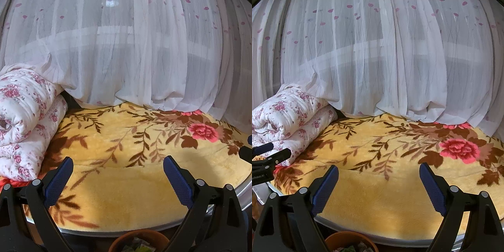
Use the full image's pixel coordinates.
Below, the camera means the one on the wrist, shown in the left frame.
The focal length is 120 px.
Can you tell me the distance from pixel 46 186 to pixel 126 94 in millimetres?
671

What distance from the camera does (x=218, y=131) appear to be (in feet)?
1.776

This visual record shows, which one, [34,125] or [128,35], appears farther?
[128,35]

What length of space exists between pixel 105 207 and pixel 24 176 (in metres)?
0.254

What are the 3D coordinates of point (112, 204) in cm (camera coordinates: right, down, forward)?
(-2.7, 17.6, 22.4)

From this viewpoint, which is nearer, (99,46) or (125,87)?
(99,46)

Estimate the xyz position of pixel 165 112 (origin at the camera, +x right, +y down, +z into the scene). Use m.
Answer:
(0.240, -0.080, 0.704)

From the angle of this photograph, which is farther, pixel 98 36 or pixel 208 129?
pixel 208 129

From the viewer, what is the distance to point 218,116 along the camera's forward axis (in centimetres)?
65.1

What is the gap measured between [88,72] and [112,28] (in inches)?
10.70

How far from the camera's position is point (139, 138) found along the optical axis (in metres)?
0.479

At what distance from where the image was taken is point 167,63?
1.953ft

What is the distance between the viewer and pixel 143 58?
546 mm

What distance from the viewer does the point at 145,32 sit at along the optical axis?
47.4 centimetres

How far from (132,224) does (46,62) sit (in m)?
0.645

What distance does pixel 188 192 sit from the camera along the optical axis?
0.064m

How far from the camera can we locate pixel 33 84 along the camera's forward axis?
31.2 centimetres

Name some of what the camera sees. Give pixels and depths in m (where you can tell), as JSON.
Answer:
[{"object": "yellow floral blanket", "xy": [127, 147], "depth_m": 0.431}, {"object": "sheer white curtain", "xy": [127, 58], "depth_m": 0.569}, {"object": "brown round bin", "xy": [118, 241]}]
